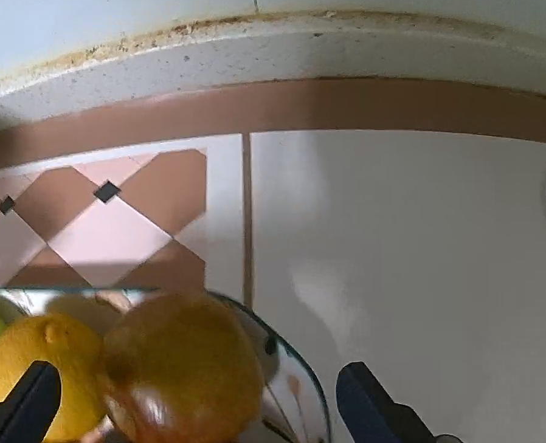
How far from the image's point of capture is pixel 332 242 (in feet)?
0.620

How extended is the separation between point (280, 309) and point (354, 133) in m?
0.104

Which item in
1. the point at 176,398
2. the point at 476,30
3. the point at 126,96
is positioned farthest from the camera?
the point at 126,96

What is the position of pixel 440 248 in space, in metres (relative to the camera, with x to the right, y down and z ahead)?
(0.089, 0.012, 0.185)

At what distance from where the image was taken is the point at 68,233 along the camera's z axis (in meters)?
0.200

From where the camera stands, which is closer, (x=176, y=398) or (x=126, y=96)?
(x=176, y=398)

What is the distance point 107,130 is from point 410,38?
0.188 meters

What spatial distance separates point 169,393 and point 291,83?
179 mm

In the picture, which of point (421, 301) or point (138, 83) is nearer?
point (421, 301)

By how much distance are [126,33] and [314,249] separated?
15.4 cm

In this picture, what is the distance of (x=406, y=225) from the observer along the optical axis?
0.620ft

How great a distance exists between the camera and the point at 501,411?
15.8cm

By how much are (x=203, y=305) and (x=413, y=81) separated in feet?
0.599

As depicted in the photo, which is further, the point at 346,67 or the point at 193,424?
the point at 346,67

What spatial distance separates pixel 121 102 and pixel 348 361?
202mm

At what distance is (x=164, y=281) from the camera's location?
0.618ft

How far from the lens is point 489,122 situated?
20.3 centimetres

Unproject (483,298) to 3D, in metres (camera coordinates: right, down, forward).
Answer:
(0.115, 0.036, 0.176)

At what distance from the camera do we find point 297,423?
14.7cm

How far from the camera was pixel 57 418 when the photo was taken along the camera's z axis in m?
0.117

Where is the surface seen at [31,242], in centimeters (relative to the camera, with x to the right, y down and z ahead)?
(-14.9, 1.1, 20.0)

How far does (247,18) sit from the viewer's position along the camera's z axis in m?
0.179

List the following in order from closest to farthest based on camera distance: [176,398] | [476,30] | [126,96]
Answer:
[176,398]
[476,30]
[126,96]
